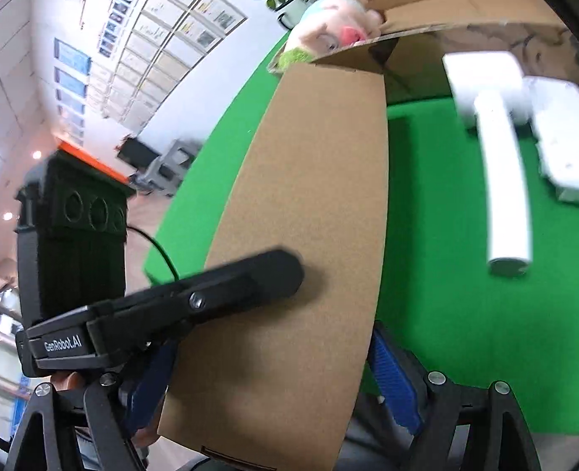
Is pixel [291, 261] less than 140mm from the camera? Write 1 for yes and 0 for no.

1

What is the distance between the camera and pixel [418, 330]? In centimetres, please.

Approx. 13.4cm

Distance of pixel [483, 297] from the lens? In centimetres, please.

Approx. 11.6cm

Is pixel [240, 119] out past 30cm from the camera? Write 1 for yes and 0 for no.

1

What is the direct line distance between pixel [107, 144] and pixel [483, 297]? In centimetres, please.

Approx. 481.1cm

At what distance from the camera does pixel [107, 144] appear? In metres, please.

Approx. 3.372m

